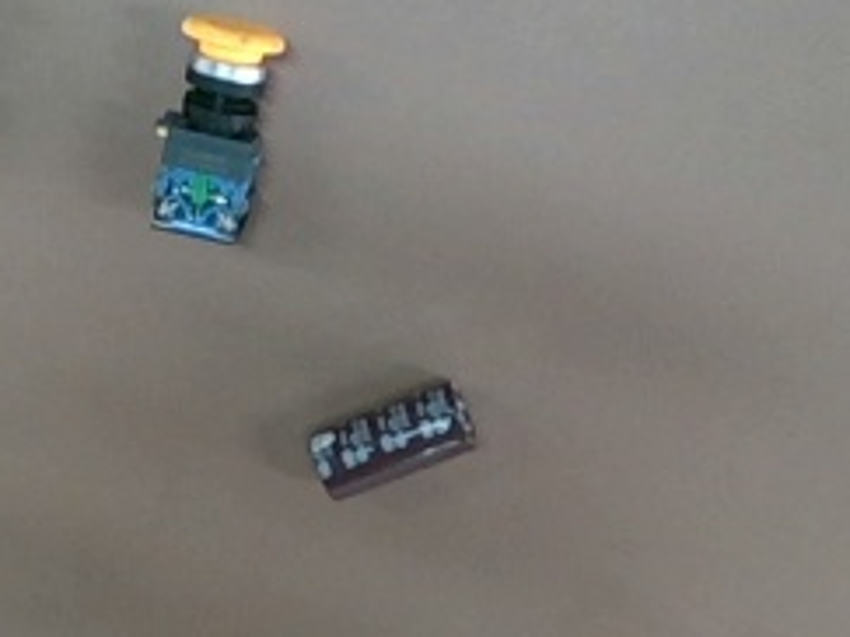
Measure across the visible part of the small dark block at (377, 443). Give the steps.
Real size: about 6.3 cm
Edge pixels: (317, 466), (468, 410)
Apparent size = sqrt((468 - 317)^2 + (466 - 410)^2) = 161 px
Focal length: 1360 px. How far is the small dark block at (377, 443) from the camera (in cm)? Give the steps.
Distance = focal length * real size / apparent size = 1360 * 6.3 / 161 = 53.2 cm
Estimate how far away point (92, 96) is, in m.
0.523
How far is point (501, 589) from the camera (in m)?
0.570
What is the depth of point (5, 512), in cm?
56.9
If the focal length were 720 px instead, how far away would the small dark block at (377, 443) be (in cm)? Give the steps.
Distance = focal length * real size / apparent size = 720 * 6.3 / 161 = 28.2 cm
